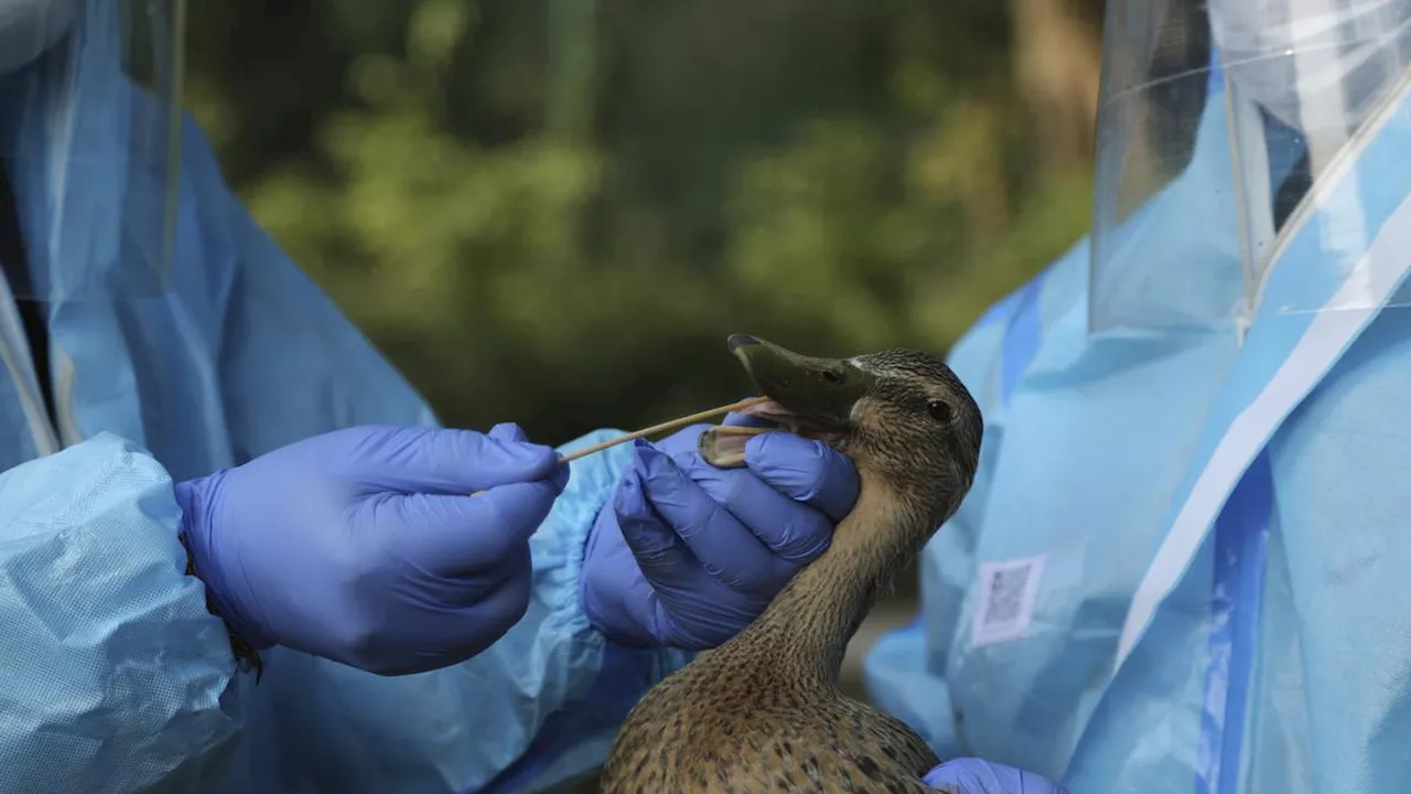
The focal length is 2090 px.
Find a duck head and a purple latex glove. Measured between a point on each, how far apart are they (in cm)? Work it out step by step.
Duck head: at (875, 416), depth ≈ 89.3 cm
Purple latex glove: at (374, 542), depth ≈ 86.3 cm
Offset in the image plane ≈ 21.6 cm
Depth offset = 89.3 − 86.3 = 3.0 cm
Total distance = √(offset in the image plane² + depth offset²) = √(21.6² + 3.0²) = 21.8 cm
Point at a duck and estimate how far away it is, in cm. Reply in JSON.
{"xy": [825, 604], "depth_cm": 90.9}
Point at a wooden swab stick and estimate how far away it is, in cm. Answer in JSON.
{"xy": [658, 428], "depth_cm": 90.3}
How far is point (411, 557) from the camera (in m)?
0.86
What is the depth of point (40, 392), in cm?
94.9
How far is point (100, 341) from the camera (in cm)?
96.7
